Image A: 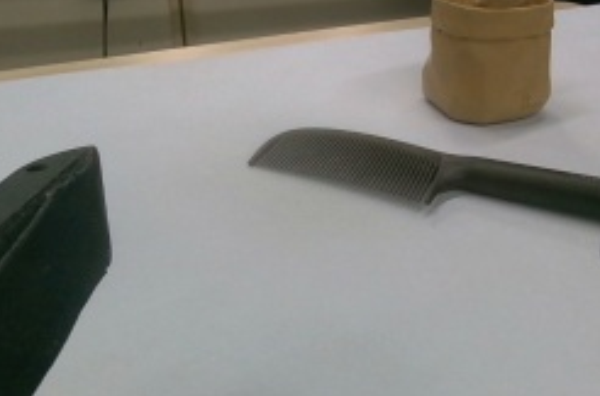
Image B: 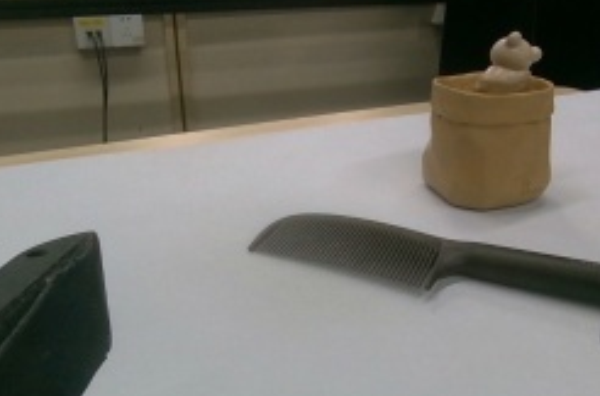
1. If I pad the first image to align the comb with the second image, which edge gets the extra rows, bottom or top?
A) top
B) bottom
A
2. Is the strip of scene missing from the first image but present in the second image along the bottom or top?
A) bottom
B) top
B
